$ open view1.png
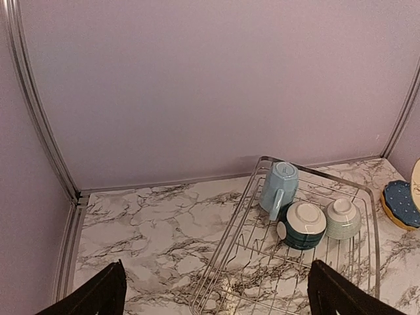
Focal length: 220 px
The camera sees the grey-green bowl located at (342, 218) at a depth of 42.7 cm.
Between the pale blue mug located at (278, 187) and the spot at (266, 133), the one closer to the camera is the pale blue mug located at (278, 187).
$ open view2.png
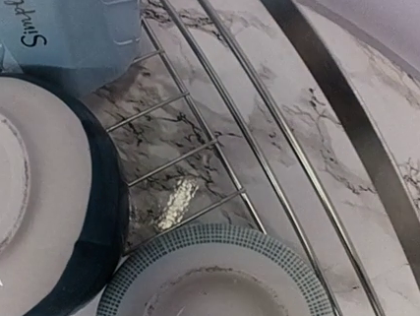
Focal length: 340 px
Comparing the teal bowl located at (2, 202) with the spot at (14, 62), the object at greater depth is the spot at (14, 62).
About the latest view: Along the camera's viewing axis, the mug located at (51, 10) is 10.1 cm out.
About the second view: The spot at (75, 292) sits 10.7 cm from the camera.
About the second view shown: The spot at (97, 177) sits 11.2 cm from the camera.
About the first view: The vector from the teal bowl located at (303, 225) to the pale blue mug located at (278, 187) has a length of 9.7 cm.
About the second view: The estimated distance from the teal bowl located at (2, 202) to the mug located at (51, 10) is 6.6 cm.
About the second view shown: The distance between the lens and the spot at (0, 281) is 8.9 cm.
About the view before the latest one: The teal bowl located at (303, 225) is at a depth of 41.2 cm.
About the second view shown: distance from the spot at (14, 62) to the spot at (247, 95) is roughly 13.9 cm
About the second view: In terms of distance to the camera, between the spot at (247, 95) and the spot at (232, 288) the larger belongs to the spot at (247, 95).
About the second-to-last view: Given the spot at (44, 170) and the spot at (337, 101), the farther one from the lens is the spot at (337, 101).
